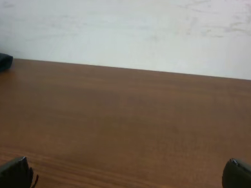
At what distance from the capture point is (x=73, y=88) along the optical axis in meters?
0.526

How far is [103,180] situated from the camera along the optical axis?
292 mm

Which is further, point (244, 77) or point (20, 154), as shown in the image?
point (244, 77)

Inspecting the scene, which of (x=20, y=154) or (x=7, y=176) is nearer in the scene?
(x=7, y=176)

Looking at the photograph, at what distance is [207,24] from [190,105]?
0.233 metres

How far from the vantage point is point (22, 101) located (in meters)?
0.472

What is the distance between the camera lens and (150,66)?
0.627 meters

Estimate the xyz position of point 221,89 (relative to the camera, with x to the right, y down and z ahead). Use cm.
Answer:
(24.2, -1.2, 52.5)

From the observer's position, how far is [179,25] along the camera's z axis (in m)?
0.556

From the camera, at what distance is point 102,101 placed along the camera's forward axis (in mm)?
474

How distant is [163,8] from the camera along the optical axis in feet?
1.788

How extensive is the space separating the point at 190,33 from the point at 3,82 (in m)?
0.519

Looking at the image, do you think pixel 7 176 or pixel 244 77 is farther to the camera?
pixel 244 77

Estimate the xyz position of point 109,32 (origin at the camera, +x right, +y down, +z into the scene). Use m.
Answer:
(-0.047, -0.179, 0.607)

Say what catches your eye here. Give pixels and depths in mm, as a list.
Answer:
- white wall [128,20]: 579 mm

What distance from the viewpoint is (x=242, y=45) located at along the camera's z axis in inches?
21.44

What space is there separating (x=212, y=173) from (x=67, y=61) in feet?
1.772

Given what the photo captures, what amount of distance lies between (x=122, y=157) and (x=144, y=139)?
0.056 meters
